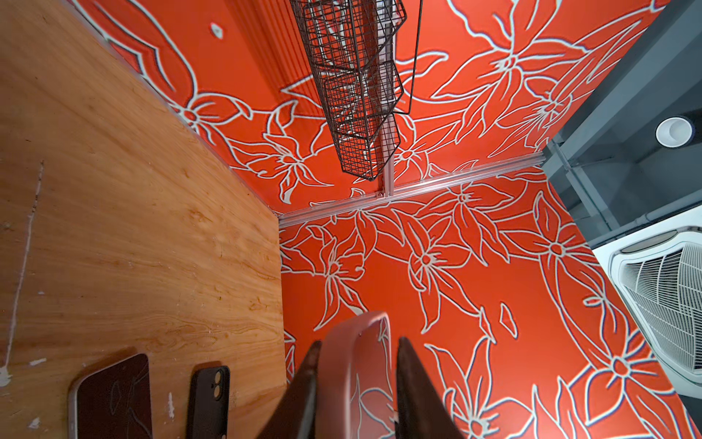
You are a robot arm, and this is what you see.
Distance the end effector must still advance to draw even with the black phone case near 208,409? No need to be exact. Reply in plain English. For the fingertips to be even with the black phone case near 208,409, the arm must advance 14 centimeters.
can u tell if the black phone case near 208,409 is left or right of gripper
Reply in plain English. In this image, the black phone case near 208,409 sits on the gripper's left.
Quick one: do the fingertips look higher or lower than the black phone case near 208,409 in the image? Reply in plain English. In the image, the fingertips appear higher than the black phone case near 208,409.
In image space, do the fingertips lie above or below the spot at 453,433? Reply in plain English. The fingertips appear above the spot at 453,433 in the picture.
